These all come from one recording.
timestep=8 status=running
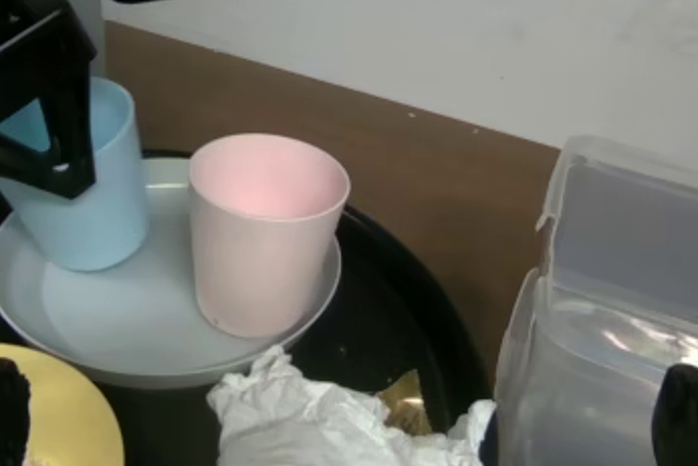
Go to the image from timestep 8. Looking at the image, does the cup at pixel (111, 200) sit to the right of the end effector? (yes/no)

No.

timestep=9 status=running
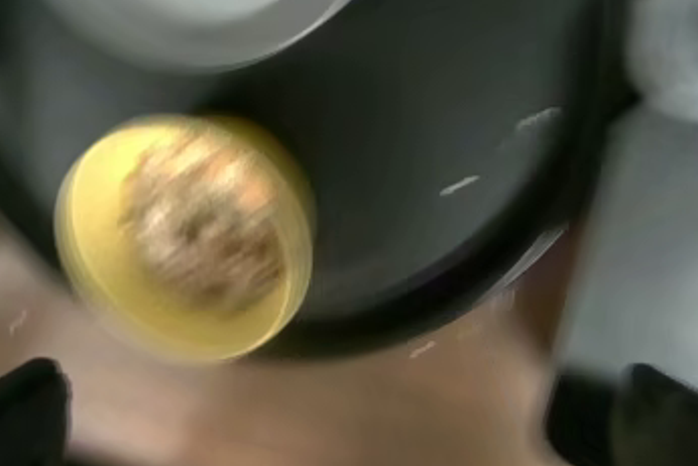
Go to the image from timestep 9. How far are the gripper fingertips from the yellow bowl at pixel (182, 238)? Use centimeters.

24.9

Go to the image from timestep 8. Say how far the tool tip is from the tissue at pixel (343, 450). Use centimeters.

16.5

